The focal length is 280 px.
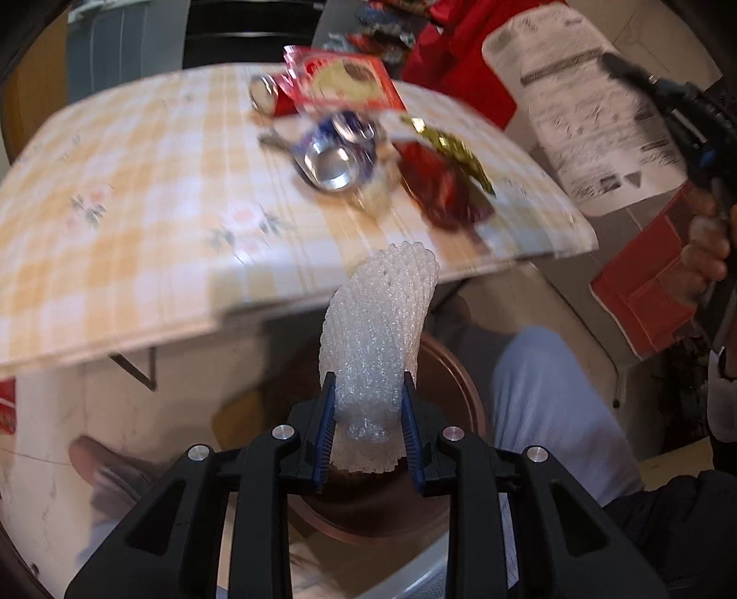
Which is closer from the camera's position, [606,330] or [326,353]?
[326,353]

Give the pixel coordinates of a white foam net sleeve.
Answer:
[378, 341]

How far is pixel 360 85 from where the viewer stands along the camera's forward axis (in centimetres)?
26.6

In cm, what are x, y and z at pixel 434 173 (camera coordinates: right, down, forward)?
(7.0, -13.7, 26.3)

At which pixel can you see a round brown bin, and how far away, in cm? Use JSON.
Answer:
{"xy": [461, 383], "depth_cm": 34.0}

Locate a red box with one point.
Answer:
(645, 295)

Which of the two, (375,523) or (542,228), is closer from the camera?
(375,523)

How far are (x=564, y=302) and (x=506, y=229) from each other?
46.60 inches

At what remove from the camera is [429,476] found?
0.063 meters

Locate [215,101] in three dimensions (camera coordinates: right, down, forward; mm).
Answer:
(-223, -303, 293)

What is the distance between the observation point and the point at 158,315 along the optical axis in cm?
15.1

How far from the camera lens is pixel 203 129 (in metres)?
0.252

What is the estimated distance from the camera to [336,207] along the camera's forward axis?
24.8cm

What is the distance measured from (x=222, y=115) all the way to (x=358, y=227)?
0.259 meters

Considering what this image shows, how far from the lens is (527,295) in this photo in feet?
3.582

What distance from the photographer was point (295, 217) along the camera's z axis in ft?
0.743

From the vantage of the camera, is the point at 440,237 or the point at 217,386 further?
the point at 217,386

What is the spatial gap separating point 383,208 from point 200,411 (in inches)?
22.80

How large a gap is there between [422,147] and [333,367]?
24.8cm

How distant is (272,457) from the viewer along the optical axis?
6.6 cm
